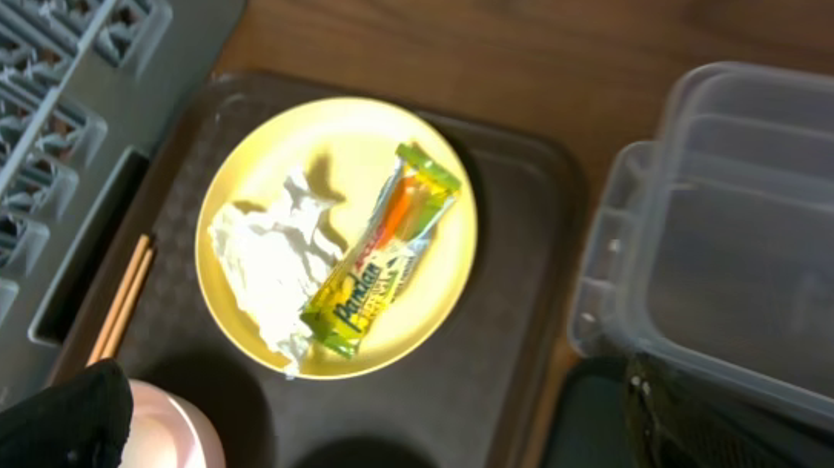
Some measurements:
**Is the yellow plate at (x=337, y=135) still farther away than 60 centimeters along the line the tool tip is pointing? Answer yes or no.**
No.

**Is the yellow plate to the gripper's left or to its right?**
left

